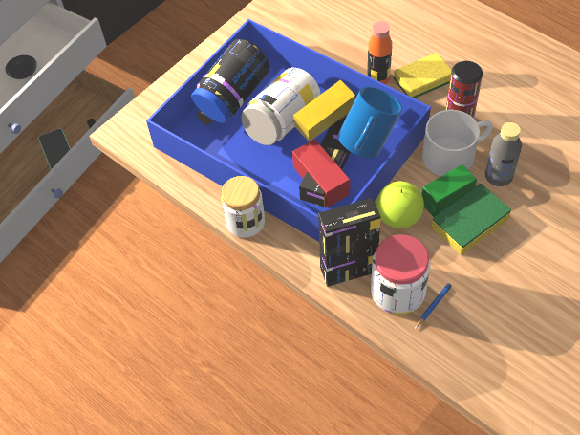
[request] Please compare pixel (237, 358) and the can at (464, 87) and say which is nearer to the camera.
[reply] can at (464, 87)
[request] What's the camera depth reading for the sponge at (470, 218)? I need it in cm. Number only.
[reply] 143
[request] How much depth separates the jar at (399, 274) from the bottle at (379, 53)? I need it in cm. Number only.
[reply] 28
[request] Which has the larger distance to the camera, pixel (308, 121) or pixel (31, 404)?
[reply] pixel (31, 404)
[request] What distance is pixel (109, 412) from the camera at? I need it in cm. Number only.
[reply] 207
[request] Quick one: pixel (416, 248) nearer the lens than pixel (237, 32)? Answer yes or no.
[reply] Yes.
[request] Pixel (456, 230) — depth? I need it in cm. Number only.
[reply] 142
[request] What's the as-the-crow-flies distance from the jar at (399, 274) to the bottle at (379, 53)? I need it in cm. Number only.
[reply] 47
